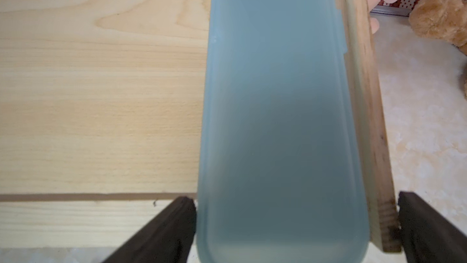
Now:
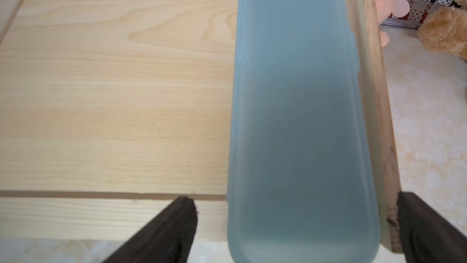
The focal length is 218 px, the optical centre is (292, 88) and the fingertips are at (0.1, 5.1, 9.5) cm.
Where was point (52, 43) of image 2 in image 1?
[8, 31]
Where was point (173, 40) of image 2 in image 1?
[143, 25]
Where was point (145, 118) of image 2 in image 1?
[111, 110]
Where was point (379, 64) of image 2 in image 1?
[368, 45]
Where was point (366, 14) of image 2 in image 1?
out of view
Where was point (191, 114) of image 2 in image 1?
[163, 105]
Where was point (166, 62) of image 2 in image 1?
[136, 49]
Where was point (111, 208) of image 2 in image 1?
[71, 211]
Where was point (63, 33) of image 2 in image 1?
[20, 20]
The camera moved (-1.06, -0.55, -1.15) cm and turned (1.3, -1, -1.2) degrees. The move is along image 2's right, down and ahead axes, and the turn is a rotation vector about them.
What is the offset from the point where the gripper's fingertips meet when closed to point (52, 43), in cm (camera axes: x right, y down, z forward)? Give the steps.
Match in image 1: (8, 31)
Lens distortion: small
Corrected for the turn = (8, 31) rotated by (-1.3, 1, 1.2) degrees = (21, 32)
Parallax in x = 21 - 52 = -31 px
Pixels from centre = 21 - 292 = -271 px
Depth = (focal length · move right - pixels from centre · move ahead) / parallax = (218 · (-1.06) - (-271) · (-1.15)) / (-31) = (-231.08 - 311.65) / (-31) = -542.73 / (-31) = 17.5 cm
Right of the camera ≈ -19.4 cm
Down from the camera ≈ -3.4 cm
Offset = (right, down, depth) - fingertips = (-19.4, -3.4, 17.5) - (0.1, 5.1, 9.5) = (-19.5, -8.5, 8.0) cm
Would closing now pinch that exact spot? no
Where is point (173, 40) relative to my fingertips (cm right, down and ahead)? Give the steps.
Match in image 1: (143, 25)
Lens distortion: small
Corrected for the turn = (143, 25) rotated by (-1.3, 1, 1.2) degrees = (151, 28)
Parallax in x = 151 - 173 = -22 px
Pixels from centre = 151 - 292 = -141 px
Depth = (focal length · move right - pixels from centre · move ahead) / parallax = (218 · (-1.06) - (-141) · (-1.15)) / (-22) = (-231.08 - 162.15) / (-22) = -393.23 / (-22) = 17.9 cm
Right of the camera ≈ -9.8 cm
Down from the camera ≈ -3.7 cm
Offset = (right, down, depth) - fingertips = (-9.8, -3.7, 17.9) - (0.1, 5.1, 9.5) = (-9.9, -8.8, 8.4) cm
Would closing now pinch that exact spot? no
